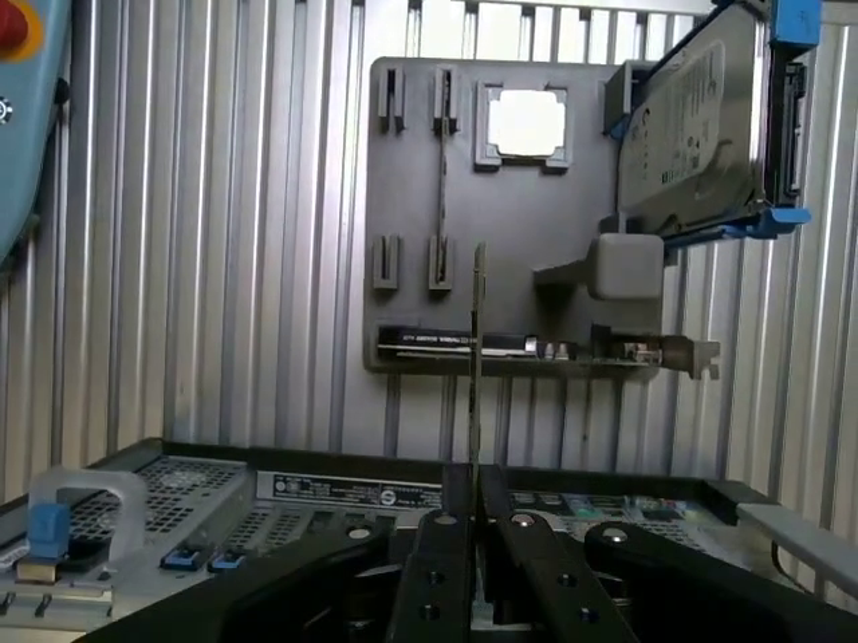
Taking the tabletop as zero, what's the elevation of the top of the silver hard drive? 15.3 centimeters
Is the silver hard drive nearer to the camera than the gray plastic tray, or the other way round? The silver hard drive
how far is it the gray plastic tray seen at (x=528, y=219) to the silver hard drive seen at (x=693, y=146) 11.9 centimeters
